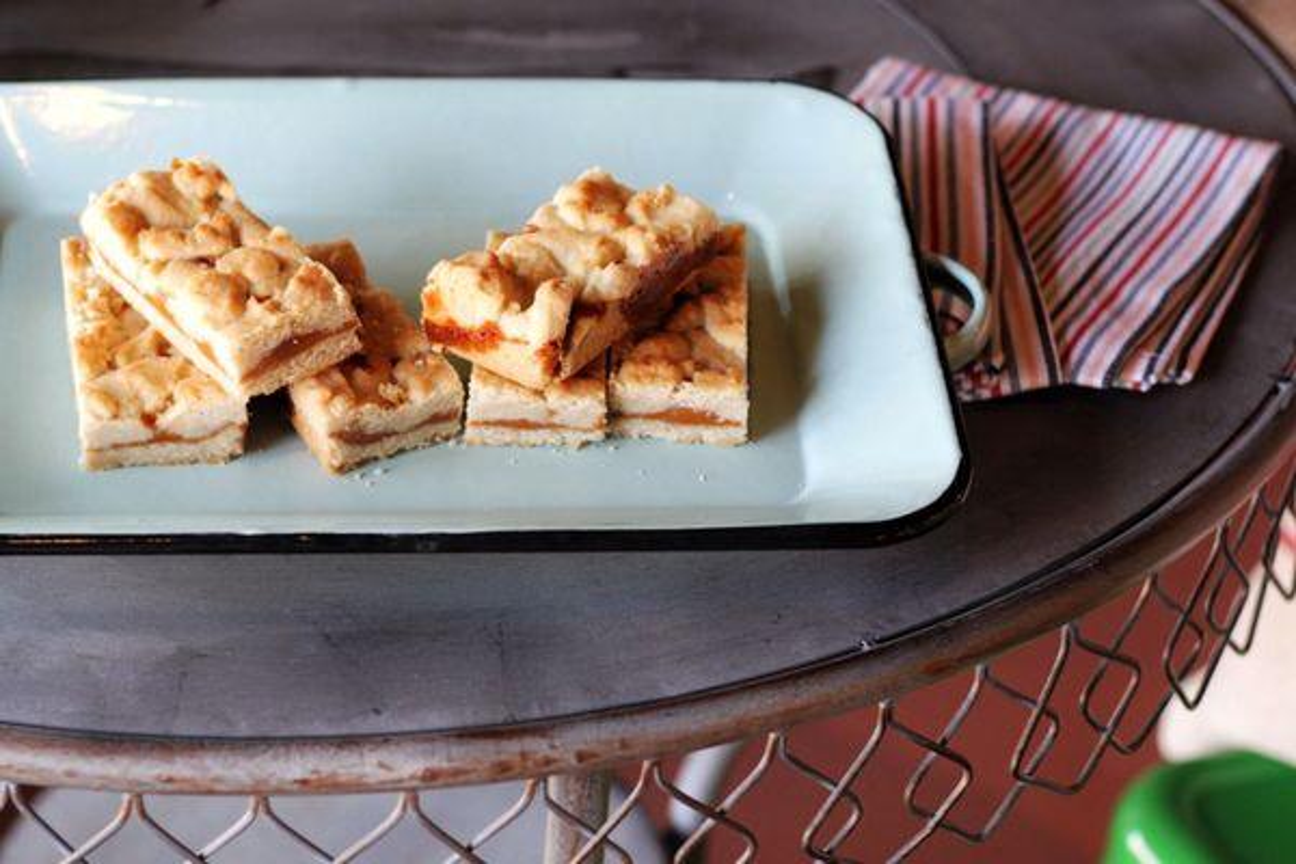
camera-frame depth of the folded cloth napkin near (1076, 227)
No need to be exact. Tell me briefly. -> I'd estimate 109 cm.
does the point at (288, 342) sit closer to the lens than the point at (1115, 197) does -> yes
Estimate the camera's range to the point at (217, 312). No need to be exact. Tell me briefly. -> Estimated at 90 cm.
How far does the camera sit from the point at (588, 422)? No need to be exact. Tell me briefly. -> About 95 cm.
